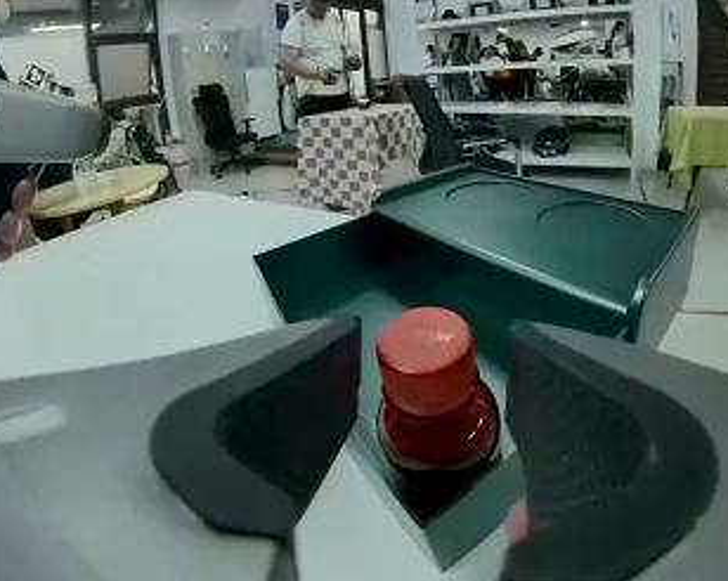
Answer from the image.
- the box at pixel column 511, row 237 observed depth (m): 0.23
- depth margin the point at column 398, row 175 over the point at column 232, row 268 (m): 1.67
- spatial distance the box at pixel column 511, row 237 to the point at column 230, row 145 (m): 4.61
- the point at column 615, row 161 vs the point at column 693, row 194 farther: point at column 615, row 161
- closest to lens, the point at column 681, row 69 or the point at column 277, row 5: point at column 681, row 69
